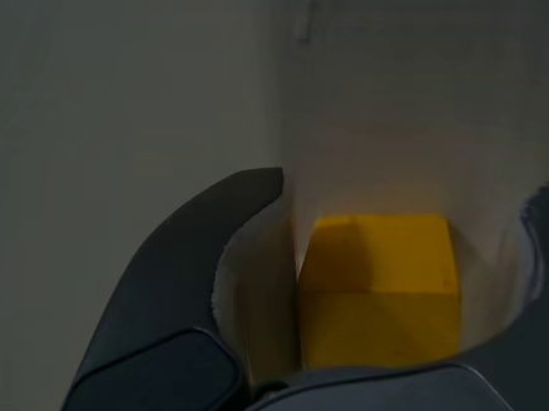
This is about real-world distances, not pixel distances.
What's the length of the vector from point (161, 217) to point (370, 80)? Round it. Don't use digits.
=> Eight centimetres
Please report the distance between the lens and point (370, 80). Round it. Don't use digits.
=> Thirteen centimetres
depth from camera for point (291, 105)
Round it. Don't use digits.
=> Fourteen centimetres
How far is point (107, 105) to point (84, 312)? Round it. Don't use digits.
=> Nine centimetres
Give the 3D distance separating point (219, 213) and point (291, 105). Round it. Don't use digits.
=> Six centimetres
